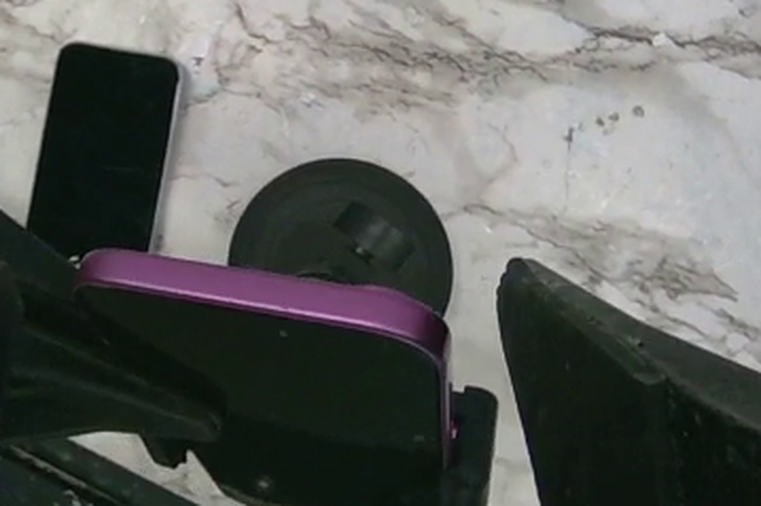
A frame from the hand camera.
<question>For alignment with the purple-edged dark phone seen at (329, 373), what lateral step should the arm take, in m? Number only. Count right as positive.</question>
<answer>0.014</answer>
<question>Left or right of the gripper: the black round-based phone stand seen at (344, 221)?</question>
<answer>right</answer>
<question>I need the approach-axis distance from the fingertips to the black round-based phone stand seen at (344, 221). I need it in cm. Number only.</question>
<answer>16.9</answer>
